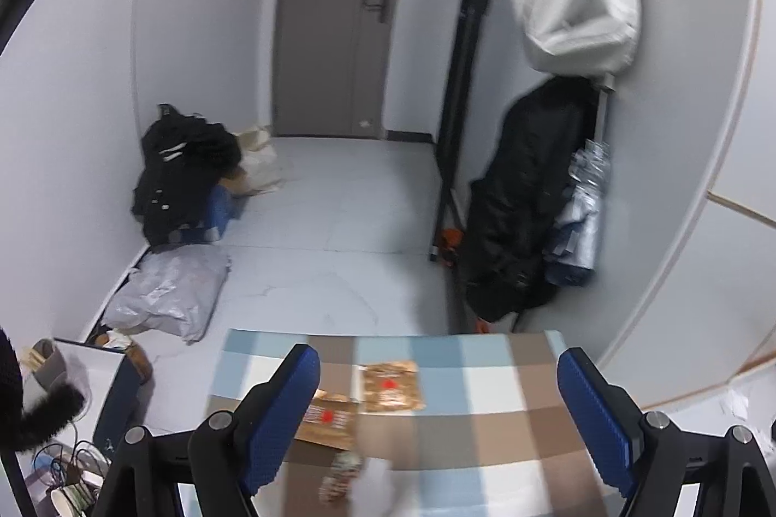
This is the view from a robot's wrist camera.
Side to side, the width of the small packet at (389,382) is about 0.060m.
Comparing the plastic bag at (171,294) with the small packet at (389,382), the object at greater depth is the plastic bag.
